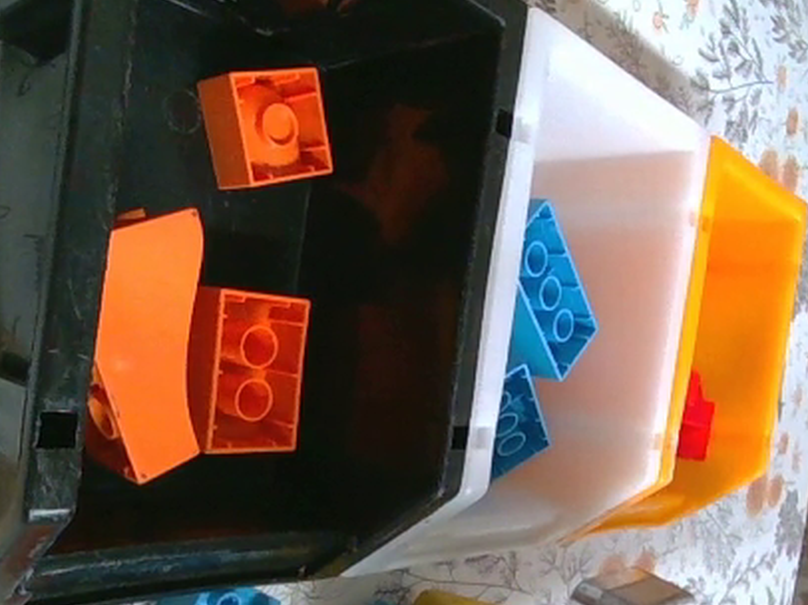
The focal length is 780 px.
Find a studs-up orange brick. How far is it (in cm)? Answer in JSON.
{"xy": [263, 118], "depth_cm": 22.8}
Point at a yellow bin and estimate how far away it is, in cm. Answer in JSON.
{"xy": [751, 243], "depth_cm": 39.6}
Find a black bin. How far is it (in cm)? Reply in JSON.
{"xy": [114, 14], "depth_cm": 13.7}
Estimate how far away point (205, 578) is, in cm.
22.0
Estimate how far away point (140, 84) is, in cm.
21.8
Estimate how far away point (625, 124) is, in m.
0.277
